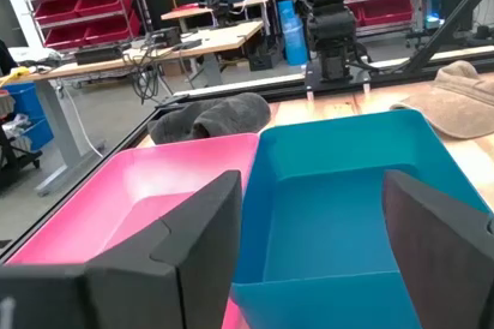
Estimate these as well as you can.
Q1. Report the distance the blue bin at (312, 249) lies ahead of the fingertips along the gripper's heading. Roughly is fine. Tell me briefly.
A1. Roughly 21 cm ahead of the tips.

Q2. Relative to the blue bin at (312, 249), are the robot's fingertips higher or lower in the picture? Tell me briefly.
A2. The robot's fingertips are higher in the picture.

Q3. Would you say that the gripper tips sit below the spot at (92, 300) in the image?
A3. No.

